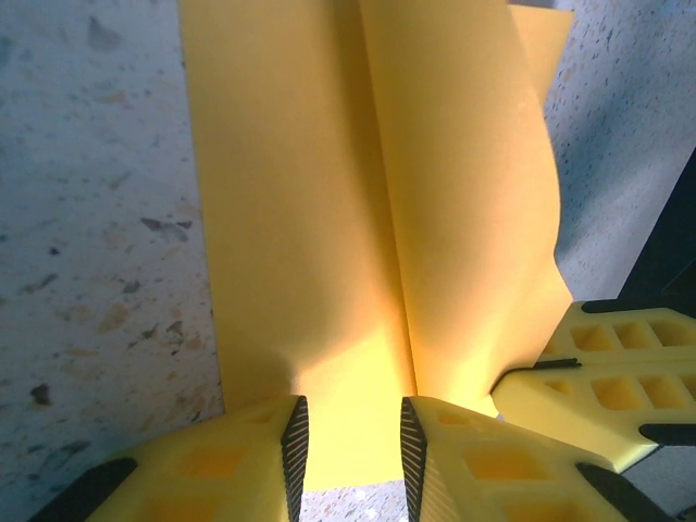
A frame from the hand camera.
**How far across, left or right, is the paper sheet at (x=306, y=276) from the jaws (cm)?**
left 0.9cm

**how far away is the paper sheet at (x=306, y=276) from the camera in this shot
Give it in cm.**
7.7cm

